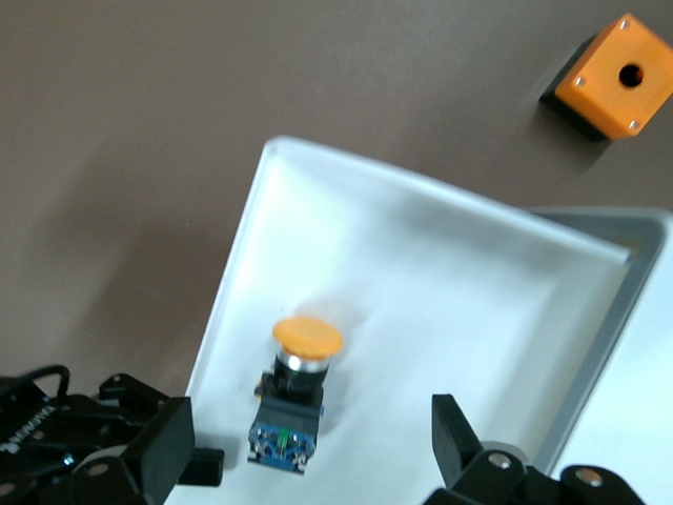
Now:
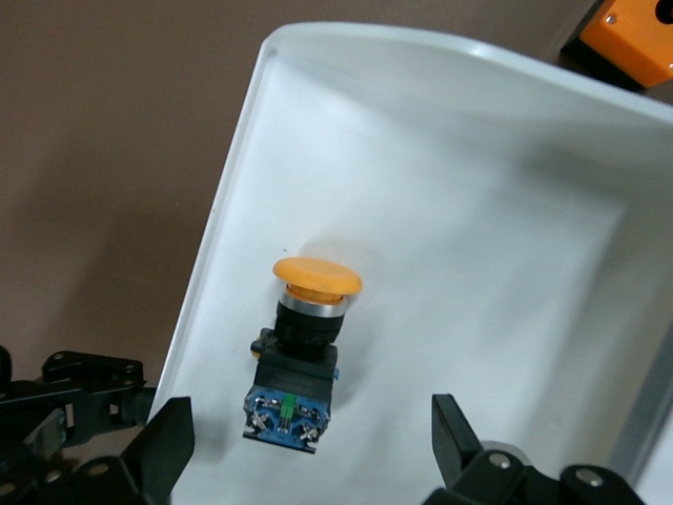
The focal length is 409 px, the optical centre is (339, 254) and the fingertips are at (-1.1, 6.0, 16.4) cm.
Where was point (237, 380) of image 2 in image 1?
[242, 412]
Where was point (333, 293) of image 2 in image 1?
[319, 353]
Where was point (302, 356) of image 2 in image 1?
[294, 399]
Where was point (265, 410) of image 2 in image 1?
[265, 441]
